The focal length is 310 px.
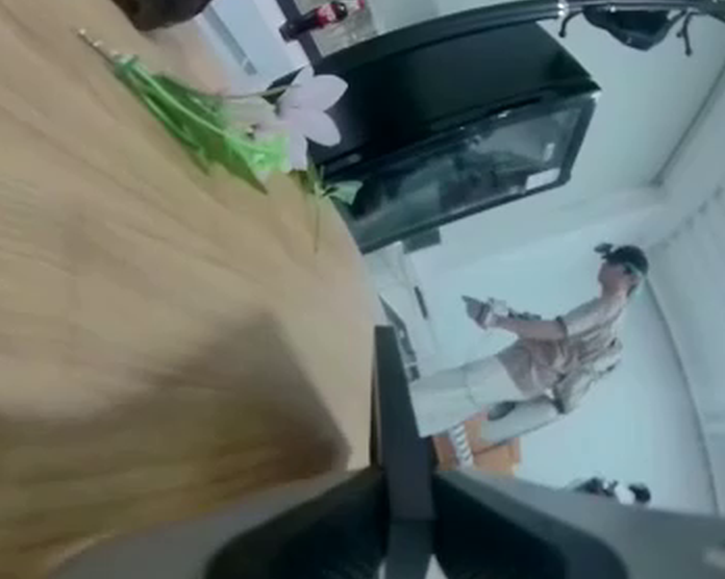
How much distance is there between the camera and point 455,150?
2.147 ft

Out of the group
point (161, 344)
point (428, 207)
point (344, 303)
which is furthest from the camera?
point (428, 207)

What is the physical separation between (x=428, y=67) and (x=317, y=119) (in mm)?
512

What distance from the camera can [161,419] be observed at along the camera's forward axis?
0.315 feet

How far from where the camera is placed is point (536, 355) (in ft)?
4.047

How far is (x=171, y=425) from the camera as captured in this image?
0.099 metres

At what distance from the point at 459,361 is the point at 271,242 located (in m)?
2.858

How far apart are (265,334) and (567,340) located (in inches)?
54.44

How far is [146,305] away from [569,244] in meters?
2.664

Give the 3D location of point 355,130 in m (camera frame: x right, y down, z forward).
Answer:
(-0.019, -0.335, 0.626)

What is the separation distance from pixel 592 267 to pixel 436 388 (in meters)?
2.443

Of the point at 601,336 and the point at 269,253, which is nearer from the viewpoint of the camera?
the point at 269,253

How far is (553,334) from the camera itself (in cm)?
116.6

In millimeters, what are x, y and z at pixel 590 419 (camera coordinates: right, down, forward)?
(2059, 1168, 2251)

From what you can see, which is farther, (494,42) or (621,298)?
(621,298)

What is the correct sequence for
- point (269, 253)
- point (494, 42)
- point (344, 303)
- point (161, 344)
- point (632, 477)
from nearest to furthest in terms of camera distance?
point (161, 344) → point (269, 253) → point (344, 303) → point (494, 42) → point (632, 477)

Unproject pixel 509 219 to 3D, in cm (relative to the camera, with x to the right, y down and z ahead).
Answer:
(103.5, -51.3, 206.2)

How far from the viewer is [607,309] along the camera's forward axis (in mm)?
1130

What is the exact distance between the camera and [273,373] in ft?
0.563

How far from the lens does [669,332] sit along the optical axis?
2187 millimetres

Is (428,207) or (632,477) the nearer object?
(428,207)

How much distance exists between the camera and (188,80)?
0.180 metres

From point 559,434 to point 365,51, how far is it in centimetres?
307.2
